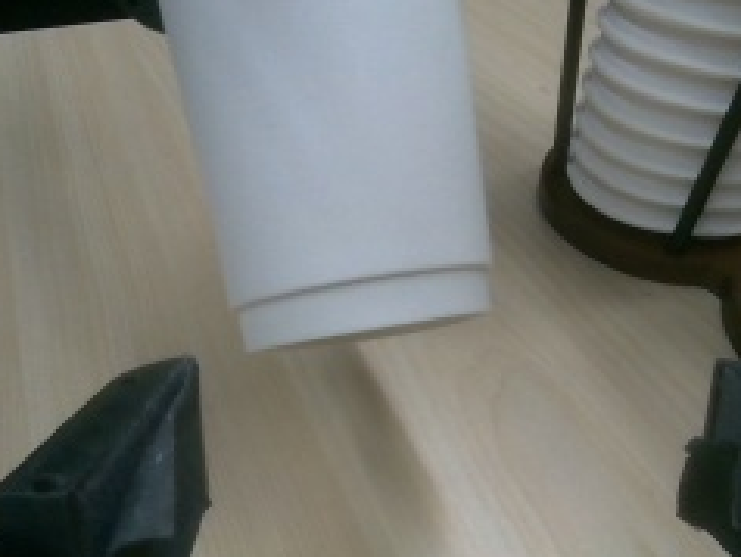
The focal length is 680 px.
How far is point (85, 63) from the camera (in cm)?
38.6
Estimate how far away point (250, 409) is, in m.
0.213
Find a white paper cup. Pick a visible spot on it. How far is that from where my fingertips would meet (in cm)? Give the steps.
Where the fingertips would meet: pixel (441, 388), depth ~ 11.2 cm
White paper cup: pixel (319, 60), depth ~ 12.6 cm
Forward = object depth - fingertip depth = 12.6 - 11.2 = 1.4 cm
Right of the fingertips ~ -2.2 cm
Down from the fingertips ~ -6.0 cm
Straight-line distance = sqrt(forward**2 + right**2 + down**2) = sqrt(1.4**2 + (-2.2)**2 + (-6.0)**2) = 6.5 cm
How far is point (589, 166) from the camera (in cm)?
26.7
